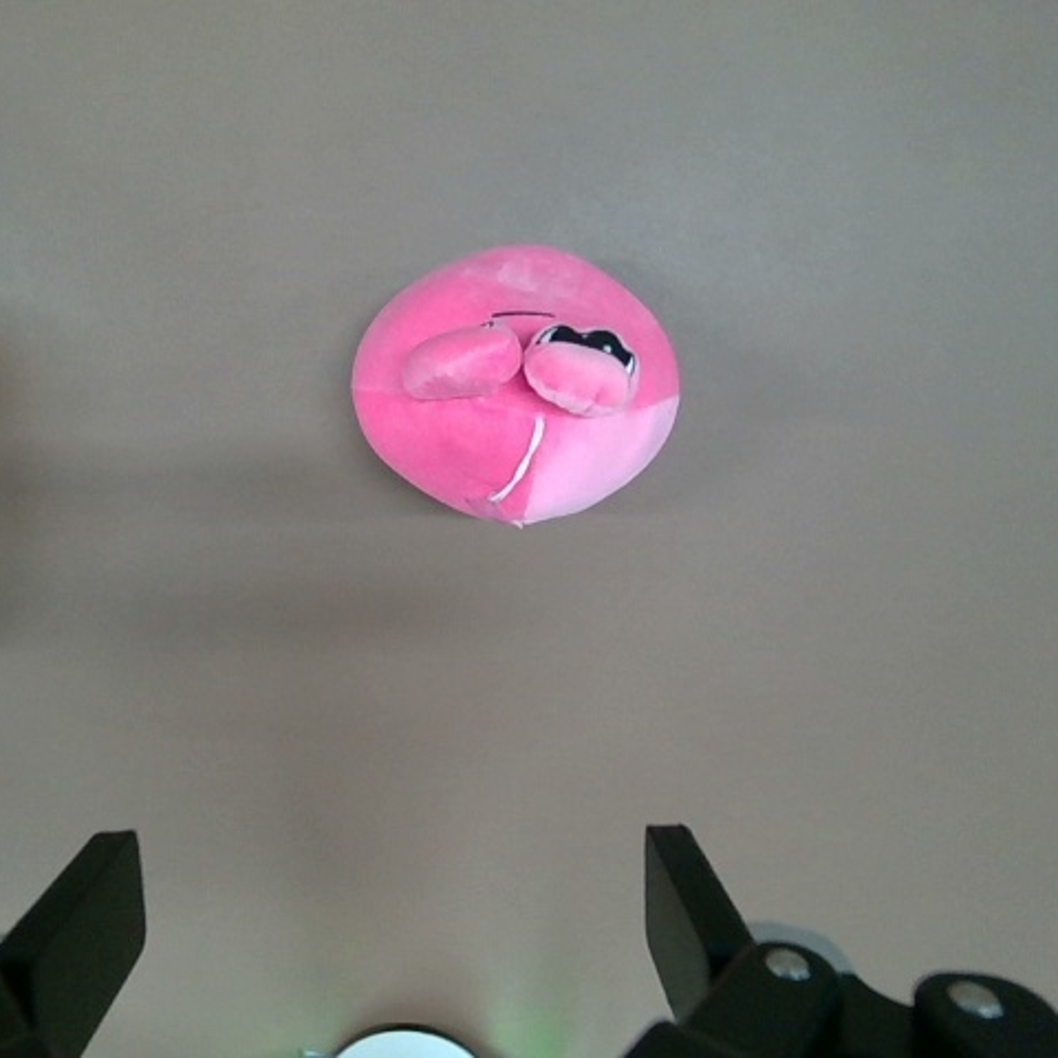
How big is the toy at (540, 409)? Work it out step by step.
Actual size ≈ 16.3 cm
Edge pixels: (414, 283), (618, 487)
Apparent size = √((618 - 414)² + (487 - 283)²) = 288 px
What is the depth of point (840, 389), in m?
0.566
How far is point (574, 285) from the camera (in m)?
0.479
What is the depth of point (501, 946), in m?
0.675
